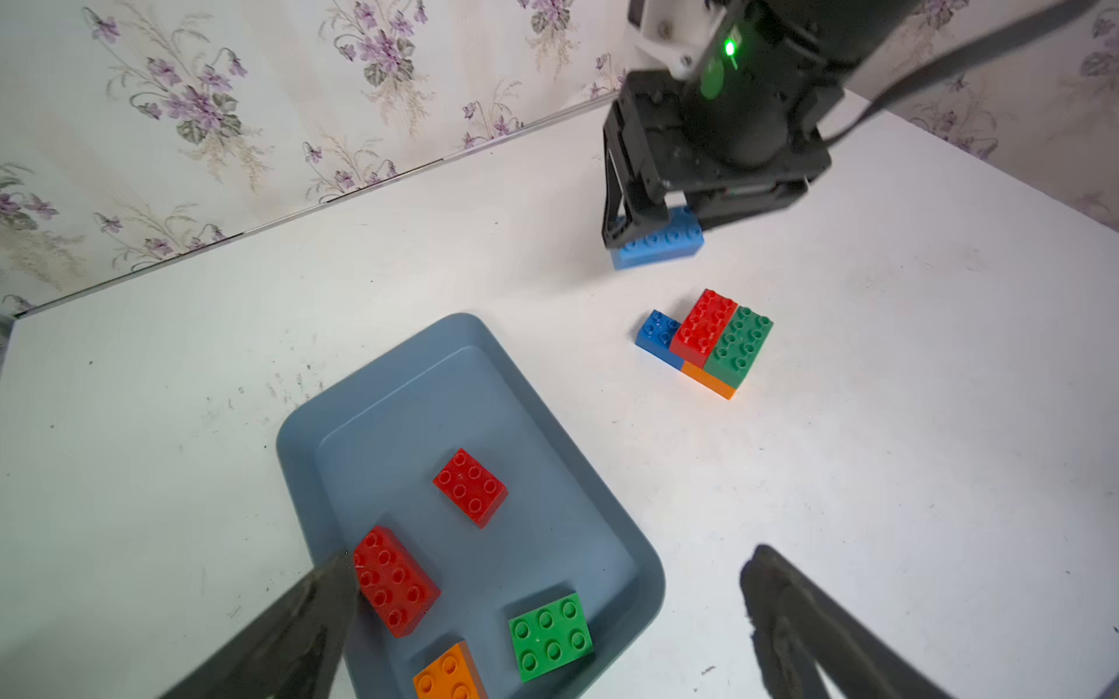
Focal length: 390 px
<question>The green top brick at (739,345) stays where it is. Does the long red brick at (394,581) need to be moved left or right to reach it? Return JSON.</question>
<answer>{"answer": "right"}</answer>
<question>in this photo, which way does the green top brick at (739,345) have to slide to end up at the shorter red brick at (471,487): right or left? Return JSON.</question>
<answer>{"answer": "left"}</answer>
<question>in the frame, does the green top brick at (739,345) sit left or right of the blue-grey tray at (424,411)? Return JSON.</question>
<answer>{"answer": "right"}</answer>
